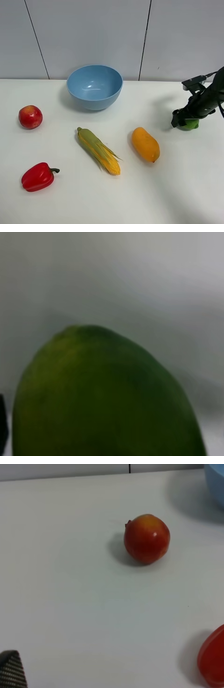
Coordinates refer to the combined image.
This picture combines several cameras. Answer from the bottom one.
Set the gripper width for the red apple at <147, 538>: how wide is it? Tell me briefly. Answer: 7.3 cm or so.
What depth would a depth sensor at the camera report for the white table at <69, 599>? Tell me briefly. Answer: About 41.6 cm.
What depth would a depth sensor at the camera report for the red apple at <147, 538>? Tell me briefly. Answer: It's 42.4 cm away.
